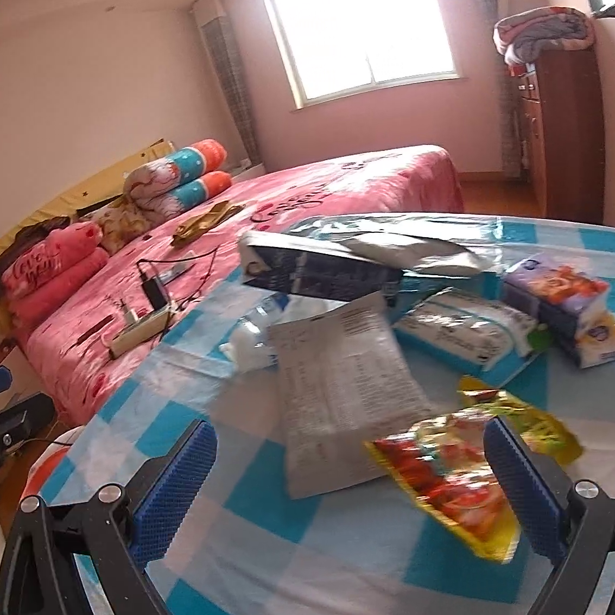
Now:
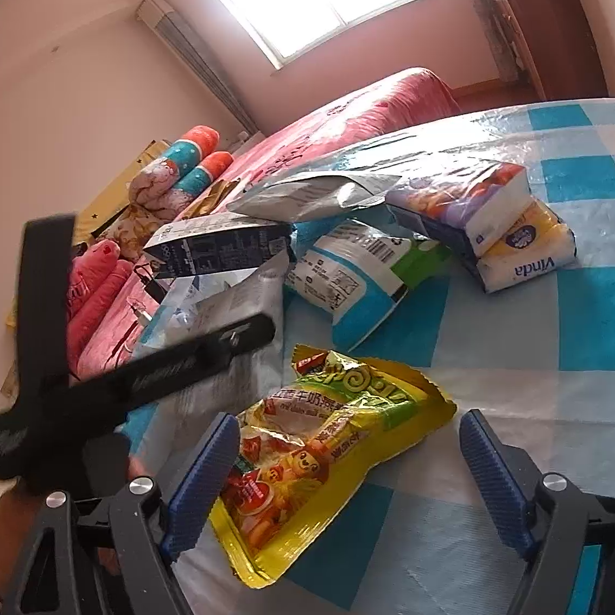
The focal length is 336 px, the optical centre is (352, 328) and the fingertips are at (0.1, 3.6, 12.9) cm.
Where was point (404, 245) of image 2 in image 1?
[532, 321]
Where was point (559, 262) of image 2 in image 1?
out of view
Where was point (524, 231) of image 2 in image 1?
[601, 329]
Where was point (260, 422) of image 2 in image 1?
[451, 433]
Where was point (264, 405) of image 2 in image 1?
[452, 419]
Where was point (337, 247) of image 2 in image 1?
[474, 308]
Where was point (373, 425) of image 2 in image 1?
[548, 449]
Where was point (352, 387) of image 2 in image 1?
[523, 422]
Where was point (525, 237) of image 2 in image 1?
[602, 333]
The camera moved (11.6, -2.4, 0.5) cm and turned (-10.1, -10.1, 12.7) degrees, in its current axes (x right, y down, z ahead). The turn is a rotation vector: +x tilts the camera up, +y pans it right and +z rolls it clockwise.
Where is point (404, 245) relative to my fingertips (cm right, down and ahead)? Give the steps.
In image 1: (532, 321)
Lens distortion: too large to triangulate
Depth ≈ 16.5 cm
Right of the camera = (x - centre x) × depth / focal length = (404 - 352) × 16.5 / 336 = 2.6 cm
Down from the camera = (y - centre y) × depth / focal length = (245 - 328) × 16.5 / 336 = -4.1 cm
Offset = (right, down, depth) - fingertips = (2.6, -4.1, 16.5) - (0.1, 3.6, 12.9) = (2.5, -7.7, 3.6) cm
Between the fingers? no
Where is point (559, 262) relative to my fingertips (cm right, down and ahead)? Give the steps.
In image 1: out of view, so can't triangulate
Depth ≈ 13.3 cm
Right of the camera ≈ 9.7 cm
Down from the camera ≈ -3.1 cm
Offset = (right, down, depth) - fingertips = (9.7, -3.1, 13.3) - (0.1, 3.6, 12.9) = (9.6, -6.7, 0.4) cm
Between the fingers? no
